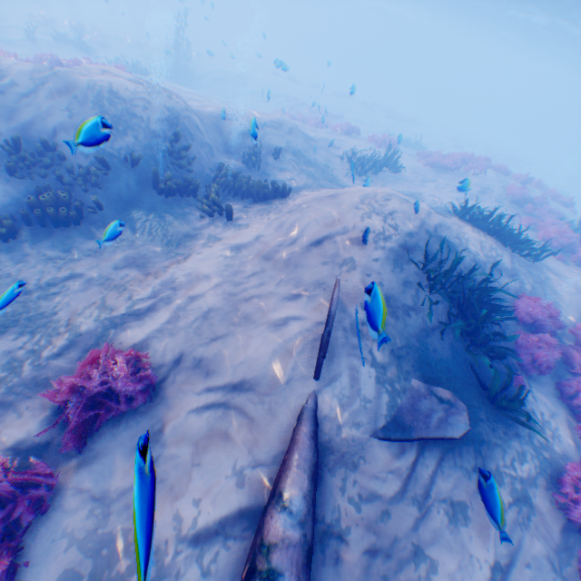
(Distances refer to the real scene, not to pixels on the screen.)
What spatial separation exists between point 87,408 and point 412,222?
7.64m

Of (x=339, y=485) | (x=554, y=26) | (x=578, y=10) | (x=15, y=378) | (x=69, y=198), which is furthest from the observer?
(x=554, y=26)

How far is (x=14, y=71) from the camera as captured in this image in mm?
8086

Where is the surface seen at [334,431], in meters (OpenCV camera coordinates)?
(0.71, 2.29, 4.71)

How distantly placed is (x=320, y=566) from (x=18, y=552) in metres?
3.82

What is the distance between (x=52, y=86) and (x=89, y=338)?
25.1ft

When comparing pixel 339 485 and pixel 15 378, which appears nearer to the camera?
pixel 339 485

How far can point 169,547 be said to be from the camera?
3830 mm

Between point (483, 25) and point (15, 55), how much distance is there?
56571 mm

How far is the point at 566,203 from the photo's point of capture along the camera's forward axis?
1878cm

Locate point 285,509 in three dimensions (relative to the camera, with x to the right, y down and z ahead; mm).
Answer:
(-66, 2892, 3832)

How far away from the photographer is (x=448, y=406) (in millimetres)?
5152

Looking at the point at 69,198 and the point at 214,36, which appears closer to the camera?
the point at 69,198

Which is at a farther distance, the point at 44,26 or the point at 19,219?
the point at 44,26

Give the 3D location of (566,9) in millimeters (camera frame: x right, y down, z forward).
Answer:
(23179, -23560, 24359)

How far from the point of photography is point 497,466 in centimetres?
510

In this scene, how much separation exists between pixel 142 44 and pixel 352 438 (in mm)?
42528

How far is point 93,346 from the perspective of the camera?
525 centimetres

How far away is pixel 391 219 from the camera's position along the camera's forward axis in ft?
23.5

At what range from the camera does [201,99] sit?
16.8 meters

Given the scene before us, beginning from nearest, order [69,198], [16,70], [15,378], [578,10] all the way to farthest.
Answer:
[15,378]
[69,198]
[16,70]
[578,10]

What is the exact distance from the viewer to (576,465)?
209 inches

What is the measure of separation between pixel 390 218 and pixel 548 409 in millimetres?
5402
